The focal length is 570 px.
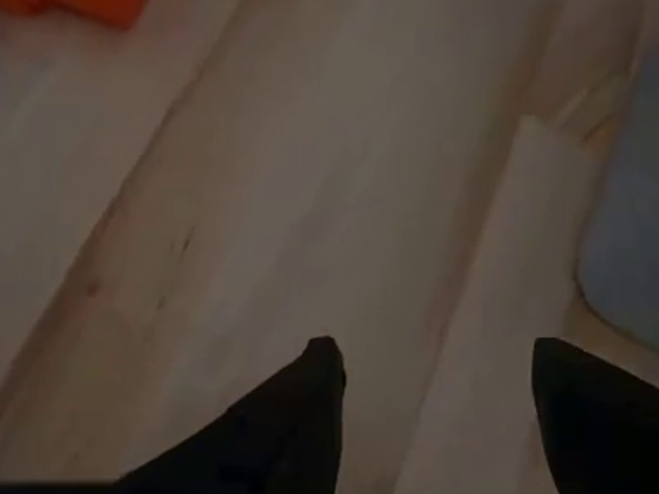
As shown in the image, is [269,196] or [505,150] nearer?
[269,196]

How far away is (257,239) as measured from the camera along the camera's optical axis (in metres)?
0.226

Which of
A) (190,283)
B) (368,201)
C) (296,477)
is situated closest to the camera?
(296,477)

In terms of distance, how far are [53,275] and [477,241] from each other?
16.4 centimetres

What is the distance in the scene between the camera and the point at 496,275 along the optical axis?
23.8 cm

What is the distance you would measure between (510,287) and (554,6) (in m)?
0.155

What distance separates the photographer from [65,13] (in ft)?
0.790

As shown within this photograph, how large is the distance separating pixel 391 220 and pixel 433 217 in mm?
19

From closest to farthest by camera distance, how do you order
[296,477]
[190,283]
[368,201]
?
[296,477] < [190,283] < [368,201]

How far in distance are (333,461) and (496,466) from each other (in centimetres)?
14.8

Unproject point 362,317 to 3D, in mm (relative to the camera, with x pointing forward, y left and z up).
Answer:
(224, -14, -28)

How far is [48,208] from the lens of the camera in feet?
0.714

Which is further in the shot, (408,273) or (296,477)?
(408,273)

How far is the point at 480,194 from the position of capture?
0.248 meters

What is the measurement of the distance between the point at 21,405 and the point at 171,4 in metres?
0.167

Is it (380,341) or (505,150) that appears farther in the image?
(505,150)

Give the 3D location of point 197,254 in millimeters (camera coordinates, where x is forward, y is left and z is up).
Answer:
(221, 49, -3)

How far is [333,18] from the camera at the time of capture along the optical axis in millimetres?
262

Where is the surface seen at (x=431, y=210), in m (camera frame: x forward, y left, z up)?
(0.242, -0.044, 0.016)

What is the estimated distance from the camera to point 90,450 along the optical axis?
7.73 inches

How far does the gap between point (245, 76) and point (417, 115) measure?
7.6cm

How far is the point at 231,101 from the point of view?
0.241 metres

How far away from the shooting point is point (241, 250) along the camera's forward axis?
0.224m
